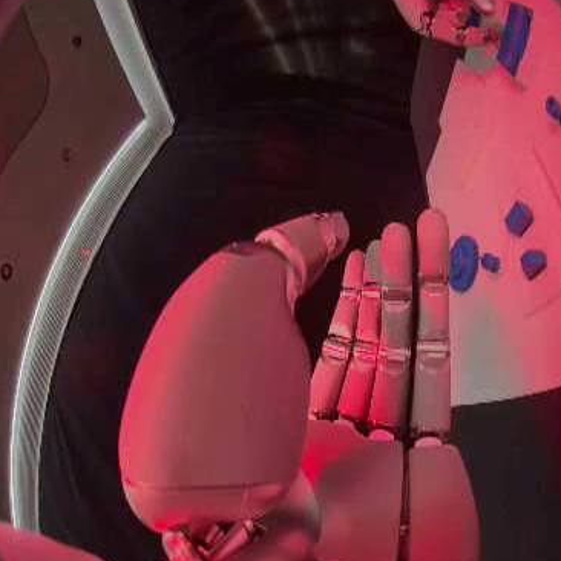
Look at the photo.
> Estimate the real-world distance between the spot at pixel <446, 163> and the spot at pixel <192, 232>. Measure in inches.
41.2 inches.
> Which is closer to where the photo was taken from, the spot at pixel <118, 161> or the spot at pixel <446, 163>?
The spot at pixel <446, 163>.
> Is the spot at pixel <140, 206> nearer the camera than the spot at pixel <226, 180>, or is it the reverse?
The spot at pixel <226, 180>.
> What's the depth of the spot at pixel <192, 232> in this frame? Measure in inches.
39.6 inches.
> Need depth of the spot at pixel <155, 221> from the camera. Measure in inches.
44.9 inches.
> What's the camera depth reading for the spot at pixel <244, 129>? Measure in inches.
49.0 inches.
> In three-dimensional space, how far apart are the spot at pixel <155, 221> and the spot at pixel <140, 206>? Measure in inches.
12.4 inches.
